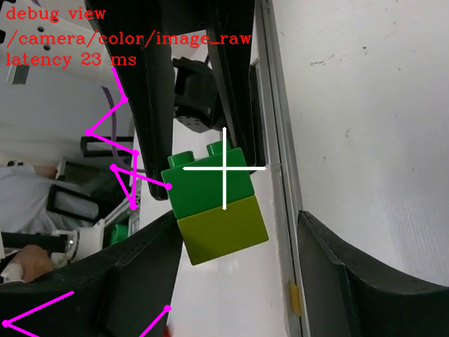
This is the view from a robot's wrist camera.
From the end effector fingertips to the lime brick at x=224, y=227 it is 2.3 centimeters.
